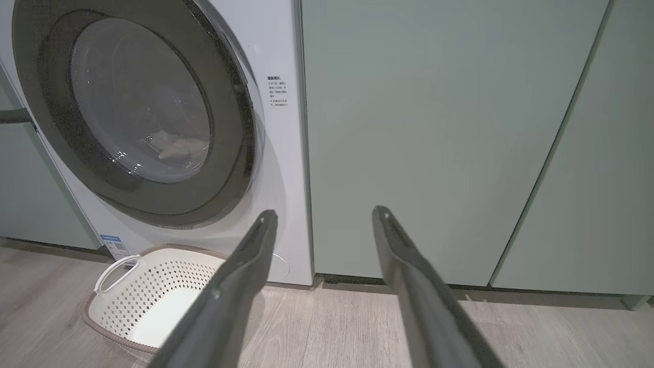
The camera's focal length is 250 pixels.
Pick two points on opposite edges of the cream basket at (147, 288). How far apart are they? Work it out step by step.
Actual size ≈ 22.7 cm
Opposite edges: (109, 339), (180, 245)
Apparent size = √((180 − 109)² + (339 − 245)²) = 118 px
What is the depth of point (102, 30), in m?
0.398
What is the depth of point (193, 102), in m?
0.440
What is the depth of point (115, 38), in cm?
41.0
